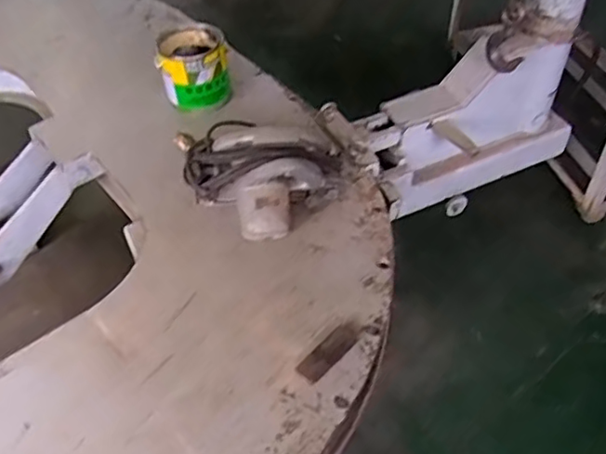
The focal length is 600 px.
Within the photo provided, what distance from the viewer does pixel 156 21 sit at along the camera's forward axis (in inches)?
71.52

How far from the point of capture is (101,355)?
103.9 centimetres

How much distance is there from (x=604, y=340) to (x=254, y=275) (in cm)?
102.1

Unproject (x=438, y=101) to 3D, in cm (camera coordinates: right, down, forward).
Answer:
(33.0, -30.6, 145.7)

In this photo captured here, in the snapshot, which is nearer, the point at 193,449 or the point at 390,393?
the point at 193,449

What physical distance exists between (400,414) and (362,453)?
0.126m

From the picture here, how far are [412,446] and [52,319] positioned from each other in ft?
3.805

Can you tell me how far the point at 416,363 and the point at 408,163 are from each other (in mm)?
485

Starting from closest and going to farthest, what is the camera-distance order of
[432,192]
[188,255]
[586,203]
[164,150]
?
[188,255] < [164,150] < [432,192] < [586,203]

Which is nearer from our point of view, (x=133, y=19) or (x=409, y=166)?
(x=409, y=166)

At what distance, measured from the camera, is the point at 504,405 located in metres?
1.390

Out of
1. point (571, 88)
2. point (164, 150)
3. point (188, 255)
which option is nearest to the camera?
point (188, 255)

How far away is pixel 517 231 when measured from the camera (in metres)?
1.904

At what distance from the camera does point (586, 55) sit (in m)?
2.106

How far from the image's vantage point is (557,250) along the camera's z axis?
187.8 centimetres

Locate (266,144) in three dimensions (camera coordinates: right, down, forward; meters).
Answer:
(-0.070, -0.158, 1.146)

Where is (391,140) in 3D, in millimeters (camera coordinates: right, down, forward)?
(204, -199, 1375)

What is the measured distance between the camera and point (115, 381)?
3.302ft

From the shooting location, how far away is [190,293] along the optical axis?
1.119 meters

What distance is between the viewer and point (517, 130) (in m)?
1.541

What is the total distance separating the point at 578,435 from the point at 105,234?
1434mm

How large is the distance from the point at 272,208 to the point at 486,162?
2.121 ft
